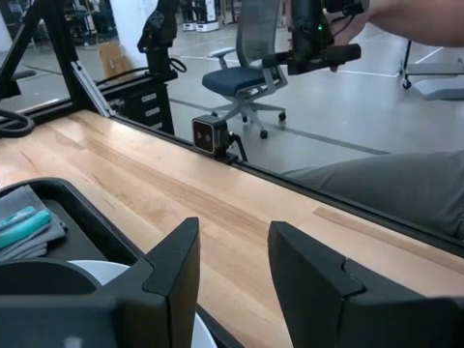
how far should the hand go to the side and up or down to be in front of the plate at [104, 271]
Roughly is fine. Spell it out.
eighty-four millimetres to the left and eighty-seven millimetres down

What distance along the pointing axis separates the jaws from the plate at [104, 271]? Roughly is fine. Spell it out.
ninety-four millimetres

